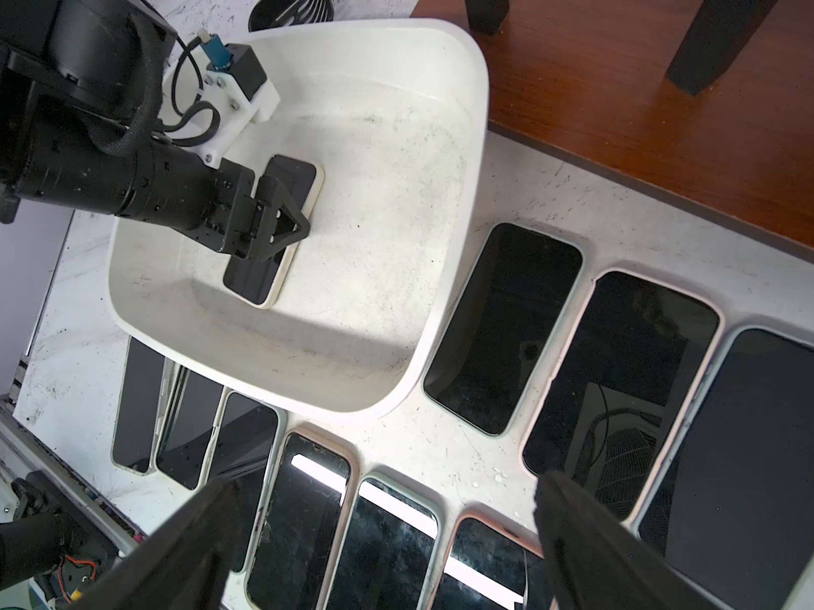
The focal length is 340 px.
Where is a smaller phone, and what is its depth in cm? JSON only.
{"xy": [390, 535], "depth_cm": 27.4}
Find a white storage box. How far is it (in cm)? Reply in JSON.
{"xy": [380, 113], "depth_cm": 33.8}
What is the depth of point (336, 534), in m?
0.292
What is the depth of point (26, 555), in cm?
38.3
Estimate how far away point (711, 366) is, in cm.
22.1
